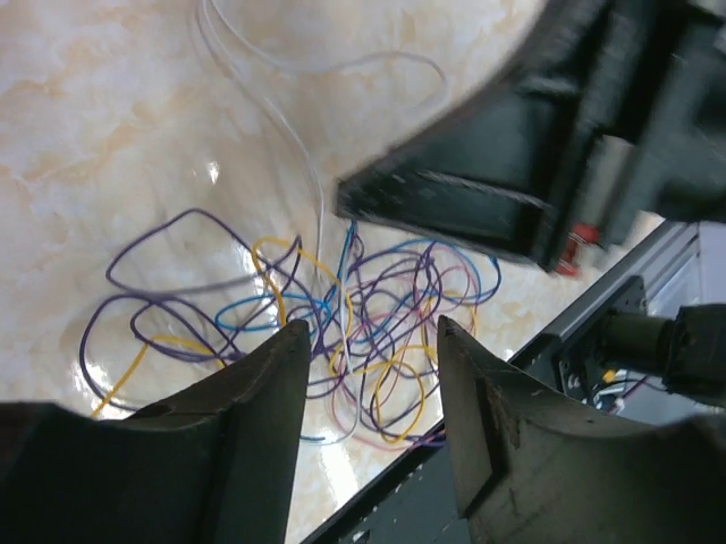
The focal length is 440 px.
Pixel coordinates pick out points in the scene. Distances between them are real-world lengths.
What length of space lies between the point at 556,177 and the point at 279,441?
0.122 m

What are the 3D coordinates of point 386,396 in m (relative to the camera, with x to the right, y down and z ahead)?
(0.012, 0.086, 0.308)

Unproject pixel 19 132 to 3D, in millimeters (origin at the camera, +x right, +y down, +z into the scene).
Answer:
(-139, -56, 175)

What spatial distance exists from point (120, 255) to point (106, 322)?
0.031 m

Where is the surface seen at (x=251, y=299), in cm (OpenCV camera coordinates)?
(-6.4, 1.5, 24.1)

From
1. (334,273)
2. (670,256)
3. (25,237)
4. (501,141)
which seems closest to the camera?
(501,141)

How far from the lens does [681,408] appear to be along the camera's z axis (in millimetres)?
666

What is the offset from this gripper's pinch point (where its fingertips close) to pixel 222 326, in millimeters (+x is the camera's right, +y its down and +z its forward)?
(-78, 9, 83)

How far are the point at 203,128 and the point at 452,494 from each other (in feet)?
1.053

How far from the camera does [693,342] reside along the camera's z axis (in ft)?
1.287

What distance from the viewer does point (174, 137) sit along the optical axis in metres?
0.210

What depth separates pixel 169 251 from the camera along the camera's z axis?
21.3cm

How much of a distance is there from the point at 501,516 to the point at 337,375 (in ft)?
0.700

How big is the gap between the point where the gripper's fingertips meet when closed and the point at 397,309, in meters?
0.159

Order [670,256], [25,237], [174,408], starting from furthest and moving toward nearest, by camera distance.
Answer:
[670,256] > [25,237] > [174,408]

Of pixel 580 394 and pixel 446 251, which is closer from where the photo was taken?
pixel 446 251

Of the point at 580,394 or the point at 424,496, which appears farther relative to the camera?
the point at 580,394

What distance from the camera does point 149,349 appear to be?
211 mm

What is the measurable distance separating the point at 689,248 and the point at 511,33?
48.3 cm

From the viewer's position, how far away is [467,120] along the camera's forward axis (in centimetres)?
15.4

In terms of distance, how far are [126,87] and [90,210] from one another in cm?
5.7

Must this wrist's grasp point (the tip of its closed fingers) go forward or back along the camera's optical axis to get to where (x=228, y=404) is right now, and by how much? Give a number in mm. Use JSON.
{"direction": "back", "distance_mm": 72}

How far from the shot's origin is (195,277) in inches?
8.74

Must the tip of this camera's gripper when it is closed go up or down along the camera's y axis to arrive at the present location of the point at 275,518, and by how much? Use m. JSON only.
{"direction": "down", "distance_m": 0.035}

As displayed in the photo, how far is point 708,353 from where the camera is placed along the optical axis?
0.379 m

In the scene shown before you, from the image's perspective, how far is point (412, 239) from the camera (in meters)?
0.310

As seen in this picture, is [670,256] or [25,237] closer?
[25,237]
